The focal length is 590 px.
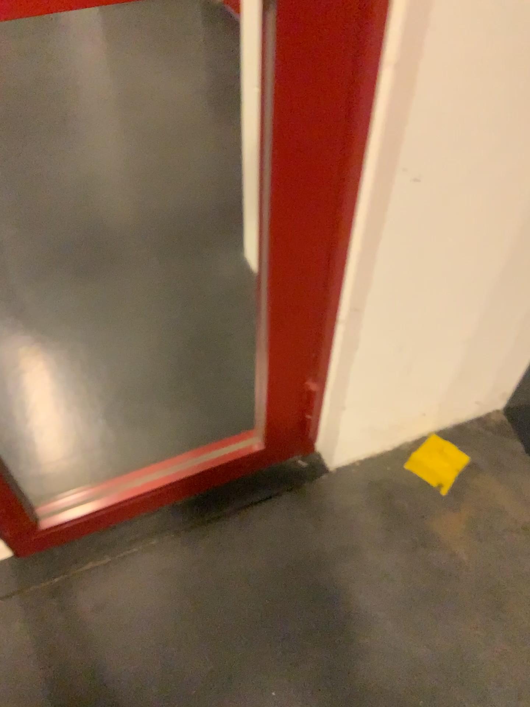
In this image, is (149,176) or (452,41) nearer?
(452,41)

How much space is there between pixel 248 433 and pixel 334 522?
265mm

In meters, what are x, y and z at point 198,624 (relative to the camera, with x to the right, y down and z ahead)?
(-0.13, 0.54, 1.15)

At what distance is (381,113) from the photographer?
74 centimetres

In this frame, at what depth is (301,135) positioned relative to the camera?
28.5 inches

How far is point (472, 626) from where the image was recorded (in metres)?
1.16

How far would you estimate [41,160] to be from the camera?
216 cm

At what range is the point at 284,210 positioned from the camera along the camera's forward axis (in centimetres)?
81

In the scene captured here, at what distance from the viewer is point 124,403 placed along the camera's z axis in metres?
1.48

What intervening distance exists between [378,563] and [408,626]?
13 centimetres

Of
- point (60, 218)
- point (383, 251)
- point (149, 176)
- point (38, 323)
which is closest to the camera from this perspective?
point (383, 251)

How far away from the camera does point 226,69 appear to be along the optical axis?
2631 millimetres

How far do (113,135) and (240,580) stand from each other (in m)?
1.74

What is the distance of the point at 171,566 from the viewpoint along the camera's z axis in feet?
4.00

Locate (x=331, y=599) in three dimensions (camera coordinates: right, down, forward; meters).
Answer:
(0.13, 0.50, 1.18)

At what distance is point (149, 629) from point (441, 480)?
0.69 m

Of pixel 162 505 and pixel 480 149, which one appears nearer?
pixel 480 149

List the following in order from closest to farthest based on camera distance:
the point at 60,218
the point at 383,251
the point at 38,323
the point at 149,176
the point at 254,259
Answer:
1. the point at 383,251
2. the point at 254,259
3. the point at 38,323
4. the point at 60,218
5. the point at 149,176

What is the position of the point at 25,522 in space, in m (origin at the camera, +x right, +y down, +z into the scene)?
(-0.48, 0.35, 1.20)

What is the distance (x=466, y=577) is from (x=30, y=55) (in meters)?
2.73

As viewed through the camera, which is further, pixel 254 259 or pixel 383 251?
pixel 254 259

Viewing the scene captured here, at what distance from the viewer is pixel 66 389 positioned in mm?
1504

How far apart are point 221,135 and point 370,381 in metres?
1.48
